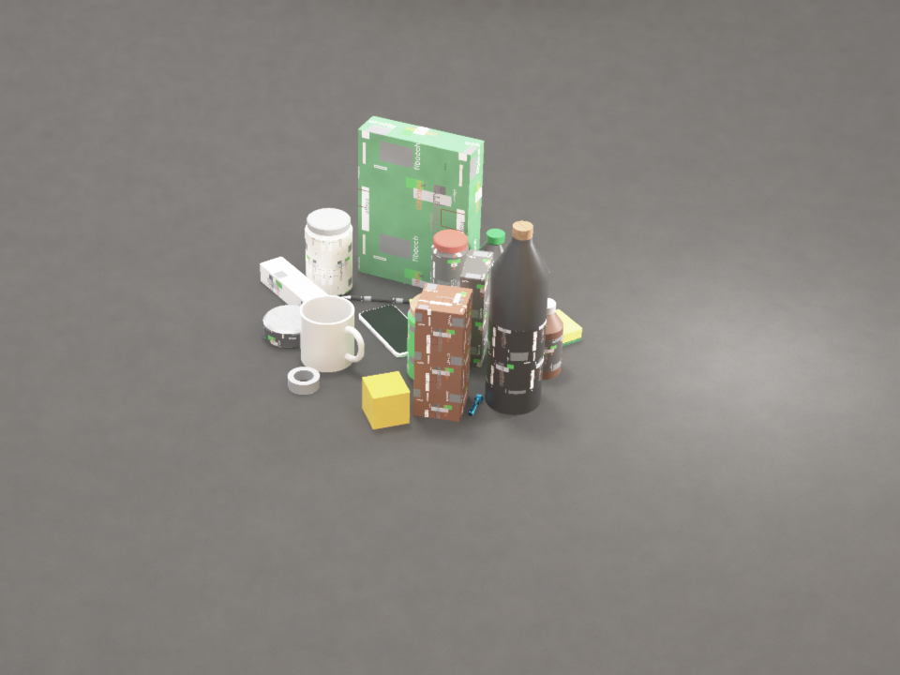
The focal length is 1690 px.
| the jar at pixel x=329, y=250 z distance from camera | 283 cm. |
| the cube at pixel x=385, y=400 depth | 255 cm. |
| the can at pixel x=283, y=326 depth value | 274 cm. |
| depth at the box at pixel x=480, y=288 | 264 cm. |
| estimated depth of the surface at x=380, y=260 | 293 cm. |
| the surface at x=445, y=165 distance from lens | 277 cm. |
